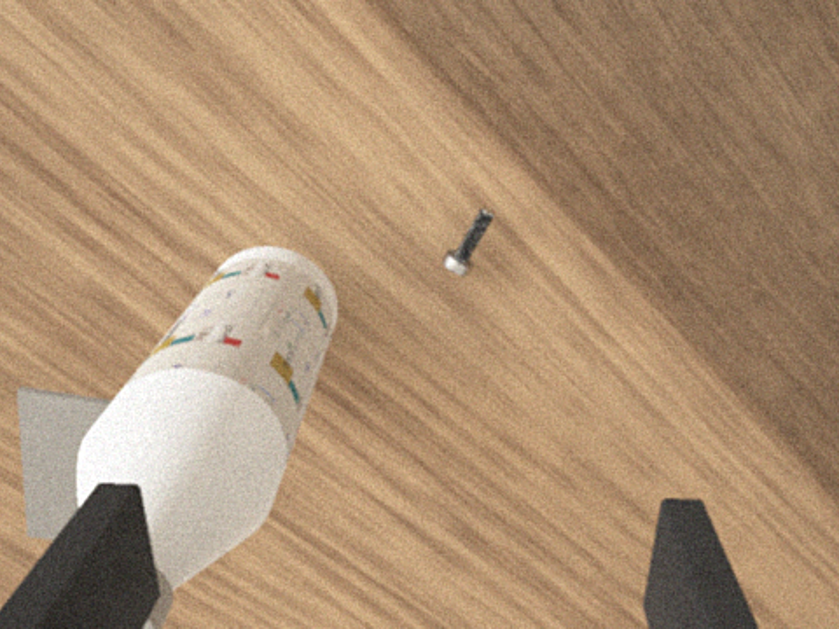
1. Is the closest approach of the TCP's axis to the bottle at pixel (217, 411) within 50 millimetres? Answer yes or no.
No.
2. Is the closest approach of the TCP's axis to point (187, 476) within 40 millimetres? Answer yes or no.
No.
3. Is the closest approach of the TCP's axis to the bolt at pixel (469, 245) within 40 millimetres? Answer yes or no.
Yes.
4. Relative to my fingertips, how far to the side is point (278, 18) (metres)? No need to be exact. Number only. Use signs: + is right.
-0.07
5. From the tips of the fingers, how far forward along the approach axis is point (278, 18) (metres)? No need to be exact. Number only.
0.23
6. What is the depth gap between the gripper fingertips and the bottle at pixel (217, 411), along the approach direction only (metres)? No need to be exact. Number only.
0.09
